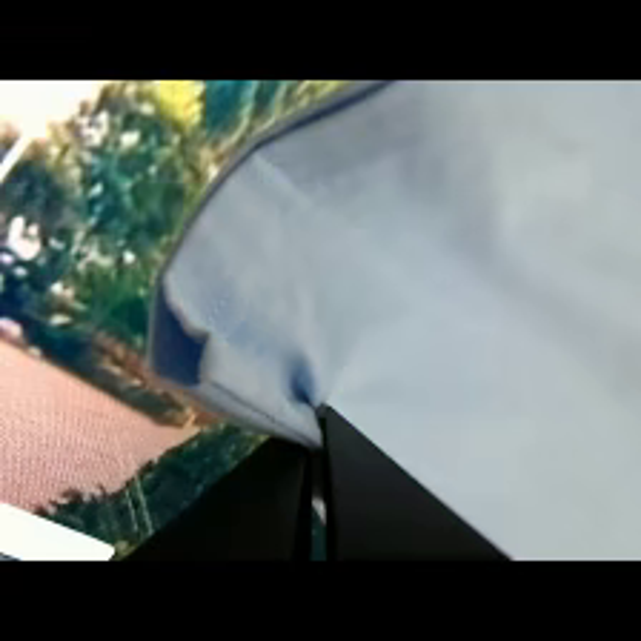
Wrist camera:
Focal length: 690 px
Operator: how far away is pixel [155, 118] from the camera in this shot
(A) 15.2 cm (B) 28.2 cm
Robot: A
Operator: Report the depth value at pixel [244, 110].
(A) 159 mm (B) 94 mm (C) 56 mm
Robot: A
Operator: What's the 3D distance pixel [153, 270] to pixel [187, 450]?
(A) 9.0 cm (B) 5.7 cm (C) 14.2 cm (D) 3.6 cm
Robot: B
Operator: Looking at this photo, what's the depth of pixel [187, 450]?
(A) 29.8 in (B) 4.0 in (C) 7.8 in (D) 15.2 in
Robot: C
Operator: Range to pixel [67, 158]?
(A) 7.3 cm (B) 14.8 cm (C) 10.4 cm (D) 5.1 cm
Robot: B
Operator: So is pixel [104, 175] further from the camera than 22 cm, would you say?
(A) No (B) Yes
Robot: A
